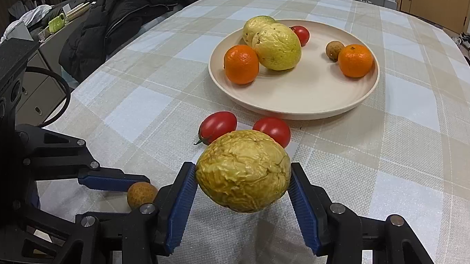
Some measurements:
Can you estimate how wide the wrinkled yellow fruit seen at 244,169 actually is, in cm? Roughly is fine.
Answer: approx. 4 cm
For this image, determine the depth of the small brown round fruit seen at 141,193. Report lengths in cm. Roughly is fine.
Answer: approx. 14 cm
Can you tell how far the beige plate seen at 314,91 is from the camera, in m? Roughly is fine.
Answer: approx. 0.22 m
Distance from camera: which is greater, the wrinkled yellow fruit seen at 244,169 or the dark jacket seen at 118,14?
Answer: the dark jacket
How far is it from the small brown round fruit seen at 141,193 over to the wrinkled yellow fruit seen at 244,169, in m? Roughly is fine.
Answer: approx. 0.09 m
